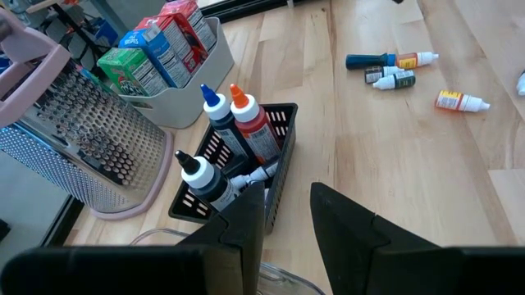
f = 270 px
Input: Test item: indicate whether the basket at x=189, y=209 is located left or right of the gripper. Tell me briefly.
Output: left
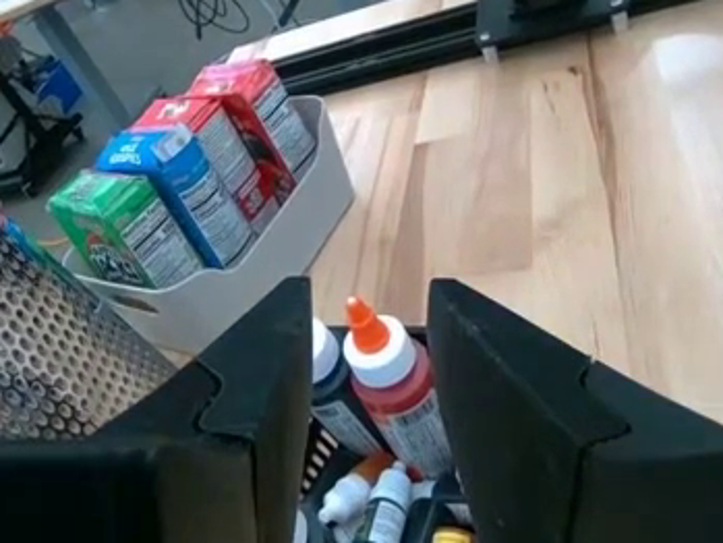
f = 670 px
Input: Test item: indicate whether the white cap at x=382, y=367 is located left or right of the gripper. Tell me briefly.
Output: right
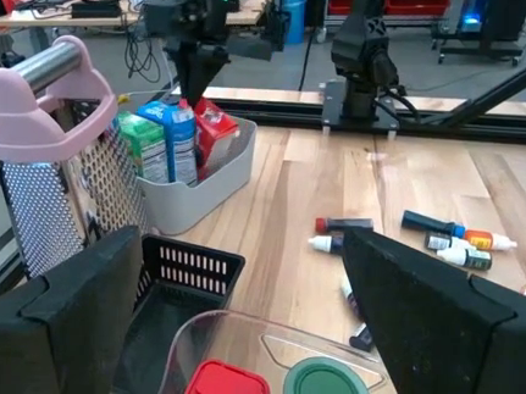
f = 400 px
Input: Test item: indicate whether the grey tray at x=180, y=204 is located left or right of the gripper. Tell me briefly.
Output: left
